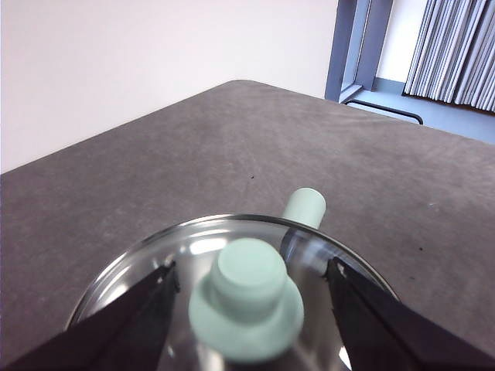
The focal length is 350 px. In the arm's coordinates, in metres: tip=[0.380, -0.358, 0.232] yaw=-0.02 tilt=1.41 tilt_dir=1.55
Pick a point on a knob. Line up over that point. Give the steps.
Knob: at (247, 297)
Going straight down, the gripper lands at: (257, 345)
Gap right in the picture ≈ -0.003 m
Gap up in the picture ≈ 0.008 m
Picture right, in the arm's axes = (cos(yaw), sin(yaw)) = (cos(-0.02), sin(-0.02)) = (1.000, -0.020)
Picture up, in the arm's axes = (-sin(yaw), cos(yaw)) = (0.020, 1.000)
Move = gap right * picture right + gap up * picture up = -0.003 * (1.000, -0.020) + 0.008 * (0.020, 1.000) = (-0.003, 0.008) m
Target = tip + move = (0.380, -0.358) + (-0.003, 0.008) = (0.377, -0.350) m
Distance to move = sqrt((-0.003)^2 + 0.008^2) = 0.009 m
Lined up before moving (within 0.02 m)? 0.009 < 0.02, so yes
